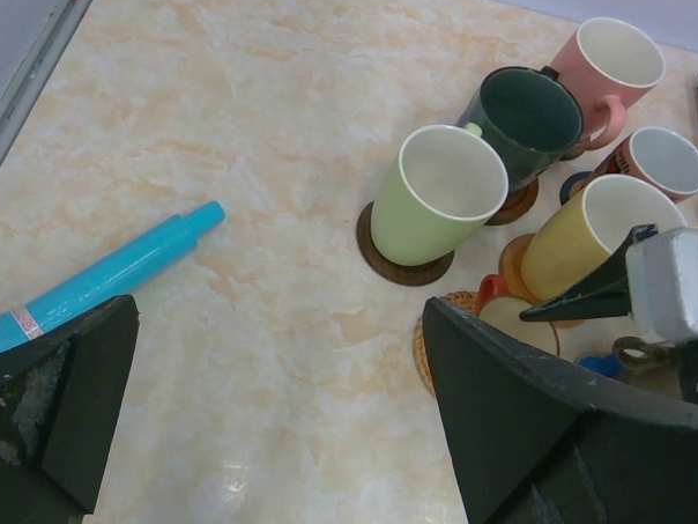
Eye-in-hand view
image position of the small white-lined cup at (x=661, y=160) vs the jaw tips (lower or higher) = higher
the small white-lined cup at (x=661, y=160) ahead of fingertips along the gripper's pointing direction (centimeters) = 25.3
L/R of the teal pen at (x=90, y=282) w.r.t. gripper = left
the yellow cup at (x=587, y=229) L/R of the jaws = right
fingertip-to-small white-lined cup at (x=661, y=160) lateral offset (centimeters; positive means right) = +33.4
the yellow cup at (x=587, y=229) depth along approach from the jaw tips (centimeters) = 15.1
